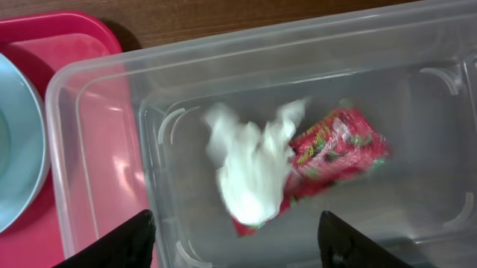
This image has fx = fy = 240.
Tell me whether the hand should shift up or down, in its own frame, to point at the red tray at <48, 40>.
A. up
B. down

A

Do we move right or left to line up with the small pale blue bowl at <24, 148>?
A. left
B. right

A

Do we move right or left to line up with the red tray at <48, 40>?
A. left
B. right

A

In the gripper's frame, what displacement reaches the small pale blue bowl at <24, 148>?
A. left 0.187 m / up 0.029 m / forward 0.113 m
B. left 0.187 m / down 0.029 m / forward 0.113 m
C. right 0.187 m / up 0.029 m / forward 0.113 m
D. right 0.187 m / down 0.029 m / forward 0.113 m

B

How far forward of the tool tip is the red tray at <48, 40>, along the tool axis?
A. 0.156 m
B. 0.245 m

A

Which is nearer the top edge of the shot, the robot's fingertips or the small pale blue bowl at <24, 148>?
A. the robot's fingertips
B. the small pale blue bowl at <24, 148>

B

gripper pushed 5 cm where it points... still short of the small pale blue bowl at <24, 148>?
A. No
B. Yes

B

